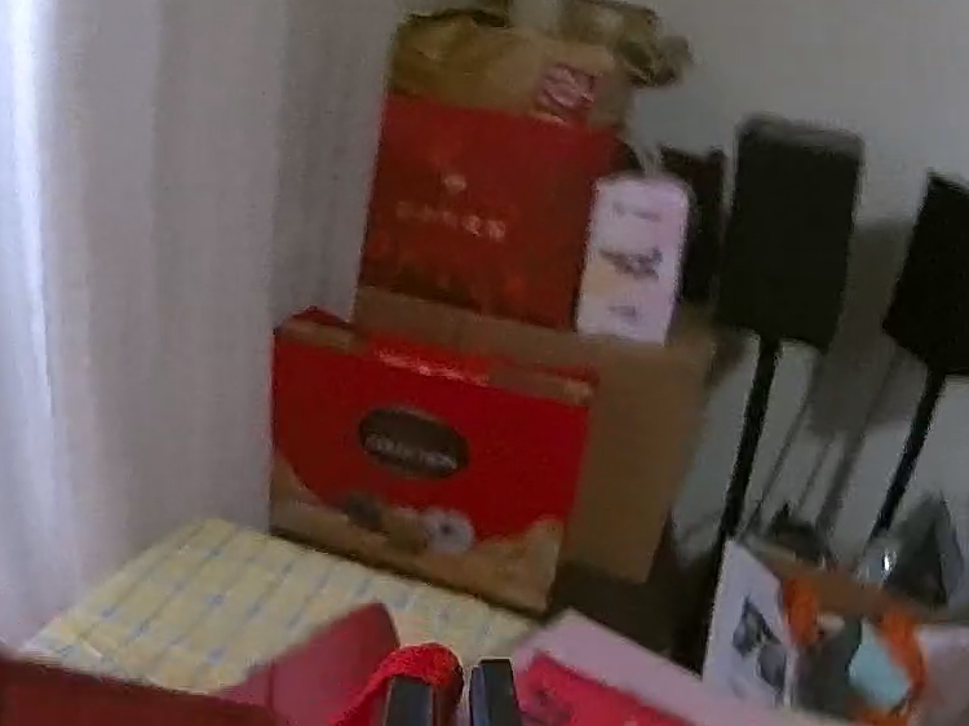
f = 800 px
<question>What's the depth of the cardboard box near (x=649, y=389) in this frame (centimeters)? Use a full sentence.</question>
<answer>The camera sees the cardboard box near (x=649, y=389) at a depth of 76.9 centimeters.</answer>
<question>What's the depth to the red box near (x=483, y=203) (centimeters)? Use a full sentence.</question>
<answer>The camera sees the red box near (x=483, y=203) at a depth of 75.4 centimeters.</answer>
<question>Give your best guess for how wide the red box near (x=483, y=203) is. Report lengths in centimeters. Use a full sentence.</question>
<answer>The red box near (x=483, y=203) is roughly 22.0 centimeters across.</answer>
